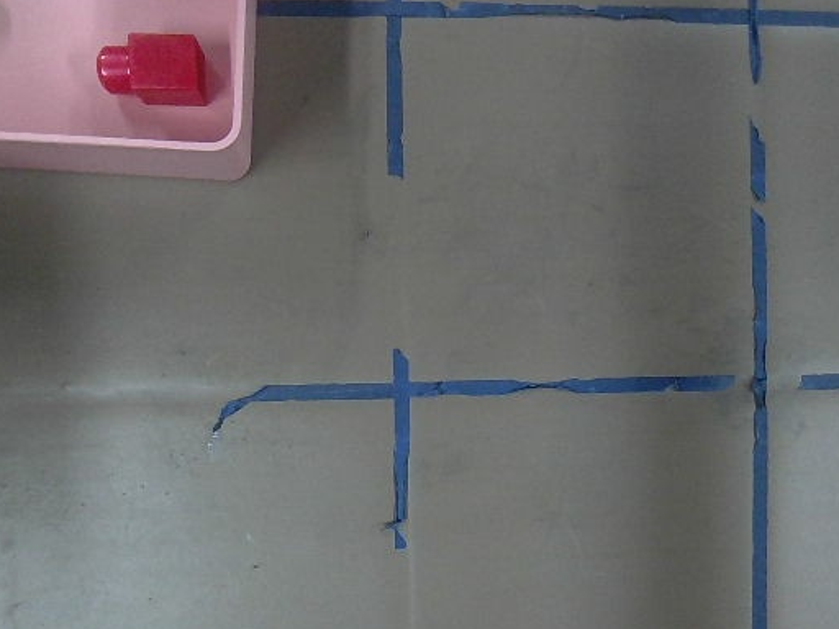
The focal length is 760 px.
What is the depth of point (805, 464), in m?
0.508
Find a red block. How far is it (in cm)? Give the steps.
Position in the image: (161, 69)
Endpoints: (97, 67), (205, 71)
Size in the image = √((205 − 97)² + (71 − 67)²) = 108 px
Real size ≈ 6.1 cm
Distance = focal length × real size / size in the image = 760 × 6.1 / 108 = 42.9 cm
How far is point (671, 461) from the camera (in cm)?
50.1
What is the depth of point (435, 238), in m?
0.484
